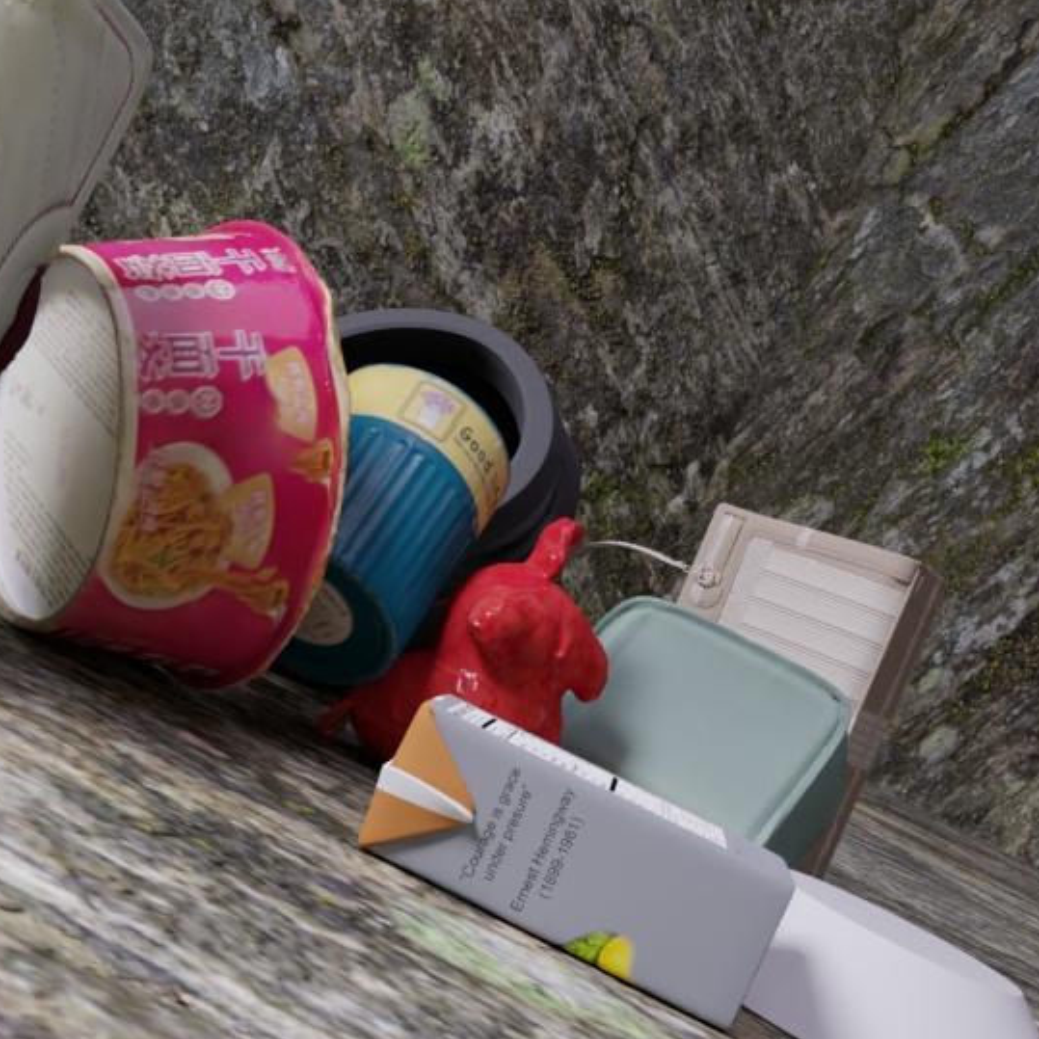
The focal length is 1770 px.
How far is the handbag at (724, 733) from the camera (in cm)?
76.6
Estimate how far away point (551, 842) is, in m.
0.530
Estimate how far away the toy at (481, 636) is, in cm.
71.1
